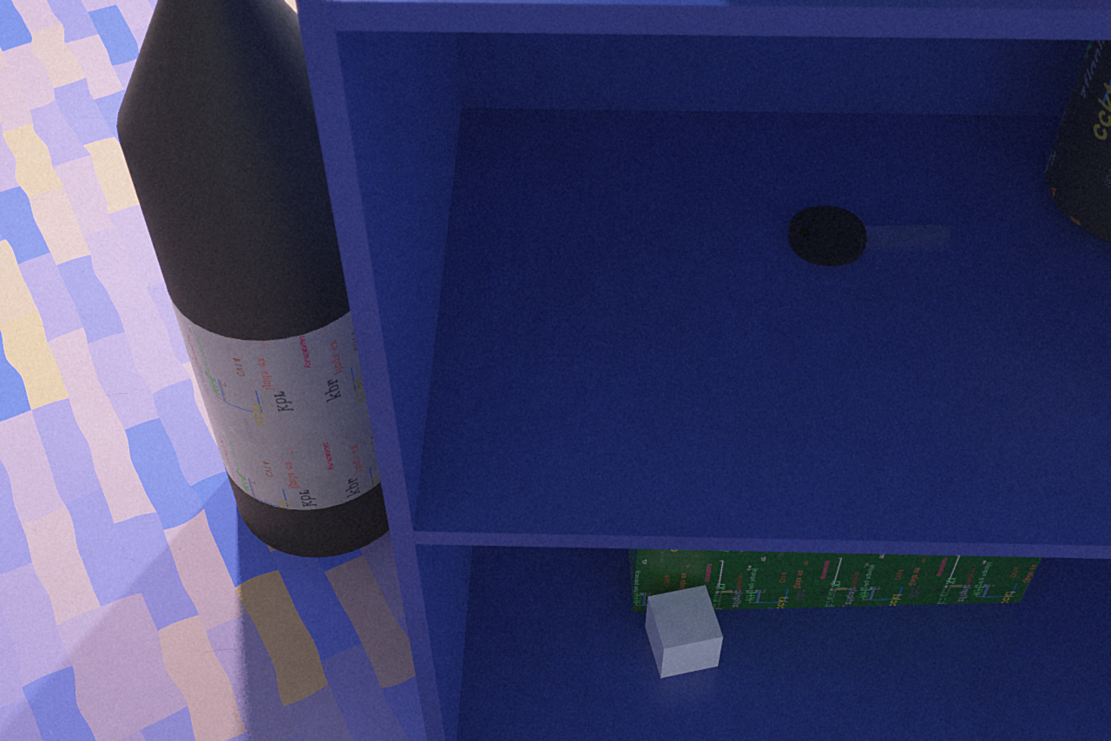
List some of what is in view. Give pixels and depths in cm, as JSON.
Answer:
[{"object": "key", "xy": [845, 235], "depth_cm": 49.6}]

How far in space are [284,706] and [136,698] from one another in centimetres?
6.5

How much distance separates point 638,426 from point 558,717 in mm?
193

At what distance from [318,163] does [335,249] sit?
4.2 cm

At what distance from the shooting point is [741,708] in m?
0.587

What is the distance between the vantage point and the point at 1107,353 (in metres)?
0.463

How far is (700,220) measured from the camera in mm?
506

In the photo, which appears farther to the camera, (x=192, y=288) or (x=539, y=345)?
(x=192, y=288)

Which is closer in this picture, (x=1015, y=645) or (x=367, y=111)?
(x=367, y=111)

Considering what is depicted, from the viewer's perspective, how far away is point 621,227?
50.4 cm

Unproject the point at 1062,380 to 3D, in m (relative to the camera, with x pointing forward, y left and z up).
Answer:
(0.456, -0.169, -0.003)

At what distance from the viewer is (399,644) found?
0.616m

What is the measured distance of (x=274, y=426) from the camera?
0.569m

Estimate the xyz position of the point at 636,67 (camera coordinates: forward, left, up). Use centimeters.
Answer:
(53.2, -3.2, 11.8)

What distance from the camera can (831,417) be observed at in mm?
446

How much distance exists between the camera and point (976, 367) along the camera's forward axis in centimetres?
46.0

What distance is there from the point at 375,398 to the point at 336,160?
0.084 m

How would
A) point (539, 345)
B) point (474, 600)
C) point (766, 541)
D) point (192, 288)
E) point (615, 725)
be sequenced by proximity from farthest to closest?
point (474, 600) > point (615, 725) > point (192, 288) > point (539, 345) > point (766, 541)
